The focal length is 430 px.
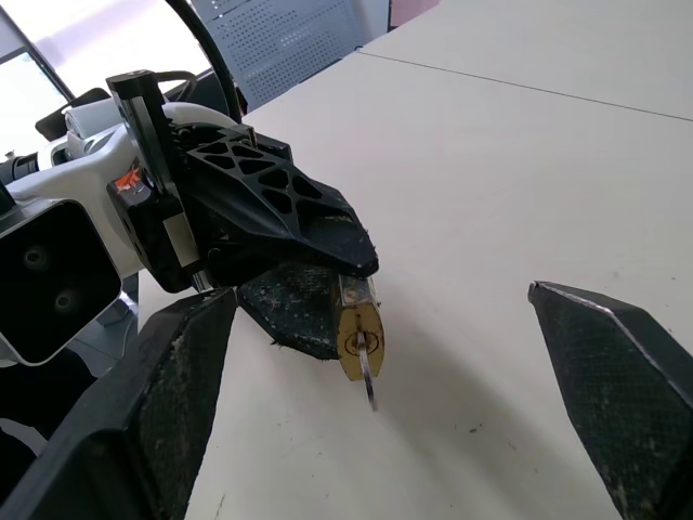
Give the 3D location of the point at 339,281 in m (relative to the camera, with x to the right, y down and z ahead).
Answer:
(-0.001, 0.005, 0.101)

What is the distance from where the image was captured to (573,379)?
0.274 ft

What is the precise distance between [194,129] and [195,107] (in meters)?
0.01

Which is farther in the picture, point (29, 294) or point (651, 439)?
point (29, 294)

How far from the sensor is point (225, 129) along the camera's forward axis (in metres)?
0.15

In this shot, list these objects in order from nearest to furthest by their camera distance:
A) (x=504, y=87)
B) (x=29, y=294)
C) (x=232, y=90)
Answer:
(x=29, y=294) → (x=232, y=90) → (x=504, y=87)

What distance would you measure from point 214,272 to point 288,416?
0.10m

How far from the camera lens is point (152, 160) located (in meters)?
0.13

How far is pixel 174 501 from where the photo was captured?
2.64 inches

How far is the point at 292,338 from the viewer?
0.410 feet

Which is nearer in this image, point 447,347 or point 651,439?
point 651,439

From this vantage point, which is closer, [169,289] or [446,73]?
[169,289]

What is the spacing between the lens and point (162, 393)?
63mm

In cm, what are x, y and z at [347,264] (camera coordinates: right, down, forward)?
(0.1, 0.1, 9.8)

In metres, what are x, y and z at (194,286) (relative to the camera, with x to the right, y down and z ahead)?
(-0.054, 0.010, 0.156)

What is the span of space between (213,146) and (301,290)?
53 mm

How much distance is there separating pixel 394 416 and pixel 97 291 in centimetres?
13.2

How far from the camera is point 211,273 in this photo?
0.15m

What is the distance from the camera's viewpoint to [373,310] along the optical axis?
9.8 centimetres

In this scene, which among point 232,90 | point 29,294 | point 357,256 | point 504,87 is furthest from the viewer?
point 504,87

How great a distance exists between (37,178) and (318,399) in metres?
0.15

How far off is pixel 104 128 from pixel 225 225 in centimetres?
9.1

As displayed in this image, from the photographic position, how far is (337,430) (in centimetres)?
19.8
